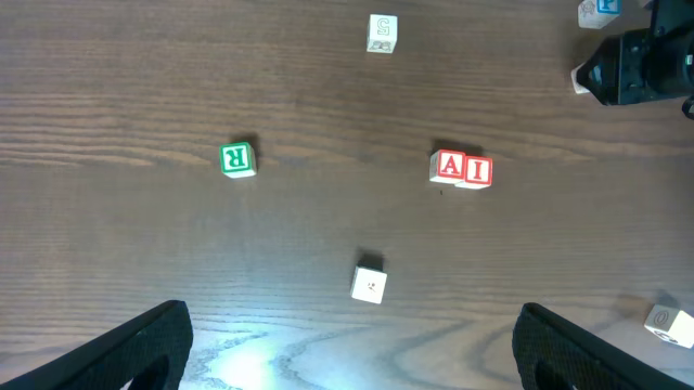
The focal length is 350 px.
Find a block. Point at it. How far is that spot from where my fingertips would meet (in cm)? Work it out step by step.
Where the fingertips would meet: pixel (346, 319), depth ≈ 9.5 cm
Block: pixel (382, 41), depth ≈ 38.8 cm
Ahead = object depth − fingertip depth = 38.8 − 9.5 = 29.3 cm
Right of the fingertips ≈ 3.7 cm
Down from the fingertips ≈ -20.3 cm
Straight-line distance = √(ahead² + right² + down²) = √(29.3² + 3.7² + (-20.3)²) = 35.8 cm
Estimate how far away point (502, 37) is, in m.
0.428
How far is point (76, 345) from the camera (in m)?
0.358
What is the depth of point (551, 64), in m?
0.429
